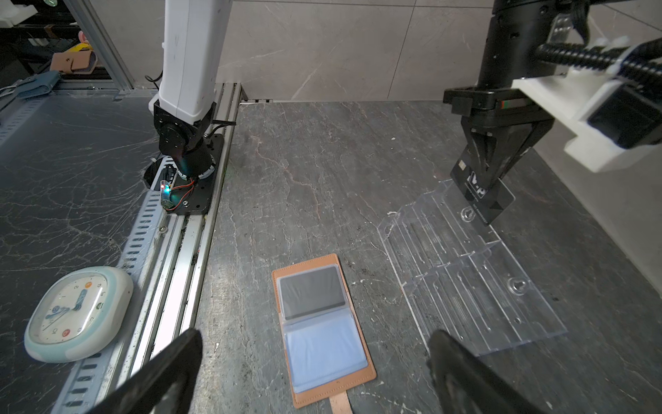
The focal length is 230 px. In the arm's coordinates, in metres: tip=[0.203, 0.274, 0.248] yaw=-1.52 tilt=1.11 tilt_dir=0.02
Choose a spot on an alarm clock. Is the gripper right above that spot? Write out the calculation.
Alarm clock: pixel (77, 318)
Spot straight below the gripper: (301, 373)
Error right in the image ~ -0.274 m
Error up in the image ~ 0.052 m
Image right, in the arm's axes = (cos(yaw), sin(yaw)) = (cos(-1.52), sin(-1.52)) = (0.051, -0.999)
Image up, in the arm's axes = (-sin(yaw), cos(yaw)) = (0.999, 0.051)
Move = error right * image right + error up * image up = -0.274 * (0.051, -0.999) + 0.052 * (0.999, 0.051) = (0.038, 0.276) m
New position = tip + move = (0.203, 0.274) + (0.038, 0.276) = (0.241, 0.550) m
Distance to move = sqrt(0.038**2 + 0.276**2) = 0.279 m
Lined up (within 0.02 m)? 0.279 >= 0.02, so no
